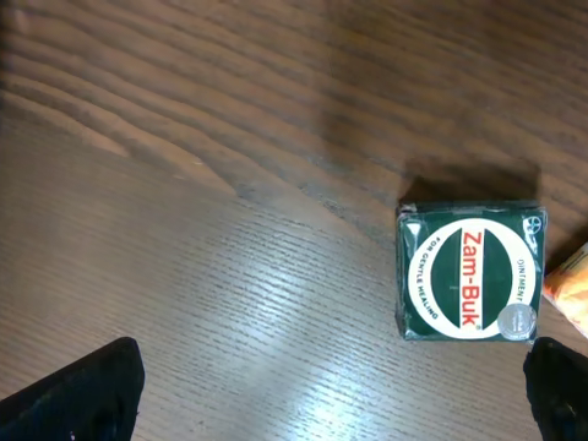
Along the approach vector, what's the offset from the TCP to the green box at (471, 270)? 77 mm.
Operator check: the green box at (471, 270) left or right of TCP? Right.
